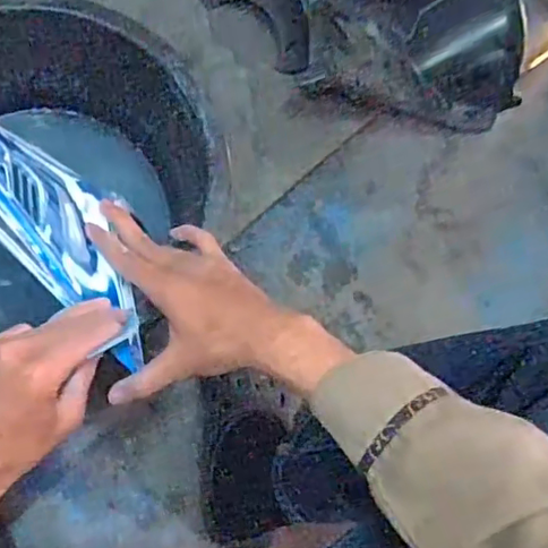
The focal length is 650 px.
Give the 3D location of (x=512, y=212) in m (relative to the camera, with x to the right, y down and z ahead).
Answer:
(0.326, -0.079, 0.978)

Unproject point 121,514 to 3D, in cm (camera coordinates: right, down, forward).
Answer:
(-17.8, 28.4, 72.0)

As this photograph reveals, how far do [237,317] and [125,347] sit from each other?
3.75 inches

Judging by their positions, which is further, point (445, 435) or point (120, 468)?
point (120, 468)

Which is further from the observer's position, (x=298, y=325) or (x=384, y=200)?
(x=384, y=200)

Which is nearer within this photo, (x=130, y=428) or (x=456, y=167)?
(x=130, y=428)

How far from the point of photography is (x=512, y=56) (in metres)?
0.96

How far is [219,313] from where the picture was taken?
464 millimetres

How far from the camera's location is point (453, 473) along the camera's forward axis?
15.42 inches

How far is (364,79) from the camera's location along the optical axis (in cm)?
93.0

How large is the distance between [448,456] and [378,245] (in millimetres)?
550

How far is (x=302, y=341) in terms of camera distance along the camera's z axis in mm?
448

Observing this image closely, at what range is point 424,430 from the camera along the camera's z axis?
0.40m

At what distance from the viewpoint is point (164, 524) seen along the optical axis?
28.64 inches

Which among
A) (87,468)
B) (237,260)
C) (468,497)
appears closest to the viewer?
(468,497)

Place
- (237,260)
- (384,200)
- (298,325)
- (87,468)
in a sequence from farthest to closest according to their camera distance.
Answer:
(384,200) > (237,260) > (87,468) > (298,325)

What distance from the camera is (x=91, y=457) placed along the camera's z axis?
73.7 cm

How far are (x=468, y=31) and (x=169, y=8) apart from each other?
1.306 ft

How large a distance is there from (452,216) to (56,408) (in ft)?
2.29

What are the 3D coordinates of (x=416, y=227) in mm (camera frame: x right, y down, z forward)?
(192, -60, 950)

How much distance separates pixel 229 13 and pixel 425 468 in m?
0.72

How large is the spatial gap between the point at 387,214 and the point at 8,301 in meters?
0.53

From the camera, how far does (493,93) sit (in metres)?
0.98
